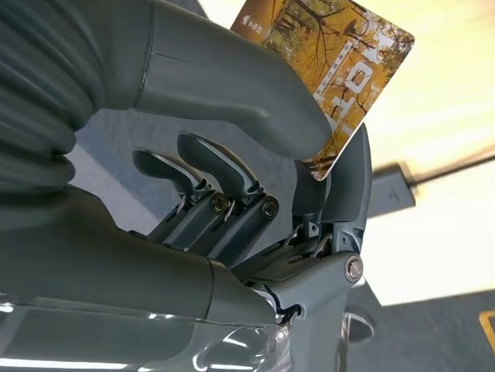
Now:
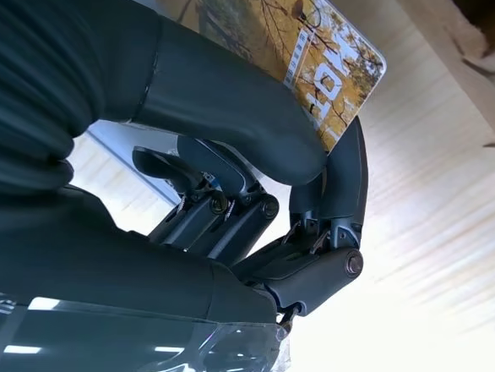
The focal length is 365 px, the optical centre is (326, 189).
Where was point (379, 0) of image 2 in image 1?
out of view
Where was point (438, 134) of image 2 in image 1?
out of view
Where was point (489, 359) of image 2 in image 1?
[412, 83]
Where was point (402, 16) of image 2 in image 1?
out of view
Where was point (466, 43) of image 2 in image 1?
out of view
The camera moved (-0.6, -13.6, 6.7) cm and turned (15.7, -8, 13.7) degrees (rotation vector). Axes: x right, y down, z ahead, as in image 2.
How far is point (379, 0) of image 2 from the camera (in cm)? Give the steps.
Same point in image 1: out of view, so can't triangulate
Estimated depth ≈ 15.1 cm
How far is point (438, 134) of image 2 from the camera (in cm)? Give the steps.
Same point in image 1: out of view, so can't triangulate
Estimated depth ≈ 17.3 cm
